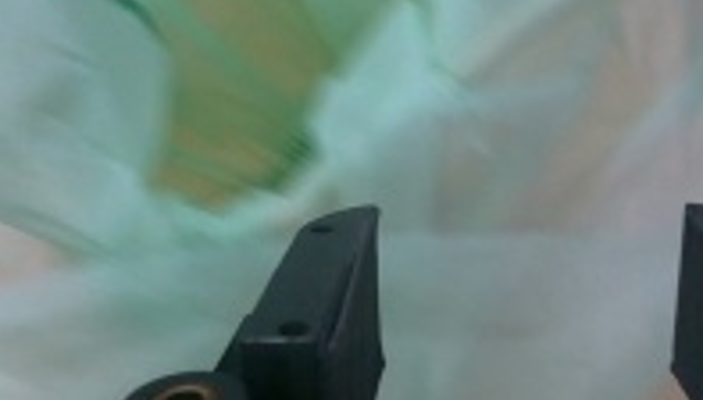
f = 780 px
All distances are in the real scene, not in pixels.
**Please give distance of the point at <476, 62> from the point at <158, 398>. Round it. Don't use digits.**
Ten centimetres.

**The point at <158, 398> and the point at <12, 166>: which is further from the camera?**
The point at <12, 166>.

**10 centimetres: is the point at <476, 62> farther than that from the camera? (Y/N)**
Y.

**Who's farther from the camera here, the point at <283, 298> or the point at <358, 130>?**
The point at <358, 130>.

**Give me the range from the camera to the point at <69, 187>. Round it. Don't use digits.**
Thirteen centimetres.

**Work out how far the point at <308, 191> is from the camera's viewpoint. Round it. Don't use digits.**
Twelve centimetres.

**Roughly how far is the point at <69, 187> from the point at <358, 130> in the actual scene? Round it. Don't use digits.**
Five centimetres.

